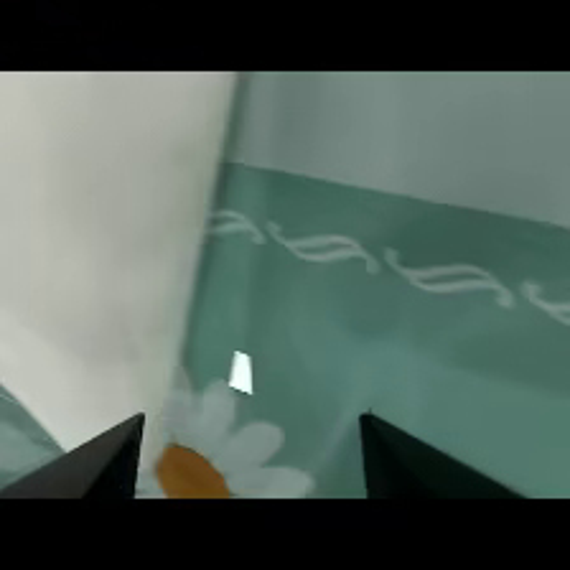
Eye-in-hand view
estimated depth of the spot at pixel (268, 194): 177mm
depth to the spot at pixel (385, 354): 176mm
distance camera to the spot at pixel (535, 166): 137mm
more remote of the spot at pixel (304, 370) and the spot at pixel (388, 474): the spot at pixel (304, 370)
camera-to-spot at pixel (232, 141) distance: 176mm
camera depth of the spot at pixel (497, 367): 158mm
